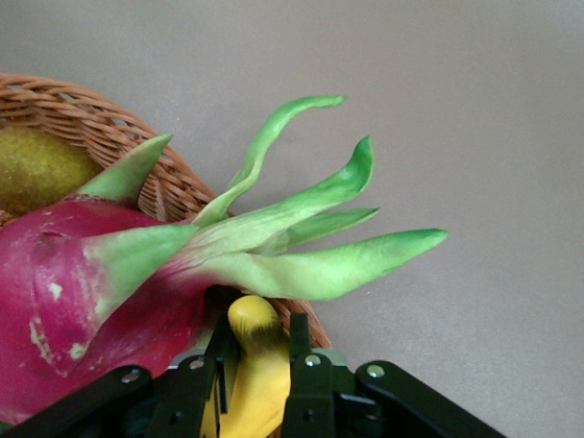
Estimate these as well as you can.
Q: Can you estimate how far the banana at (x=254, y=370) is from the spot at (x=85, y=354)?
A: 65 millimetres
Q: How much distance separates the camera from the spot at (x=84, y=48)?
A: 284 millimetres
Q: Is it the spot at (x=200, y=399) or the banana at (x=254, y=370) that's closer to the camera?
A: The spot at (x=200, y=399)
Q: Which is further off, the spot at (x=104, y=22) or the spot at (x=54, y=87)?
A: The spot at (x=104, y=22)
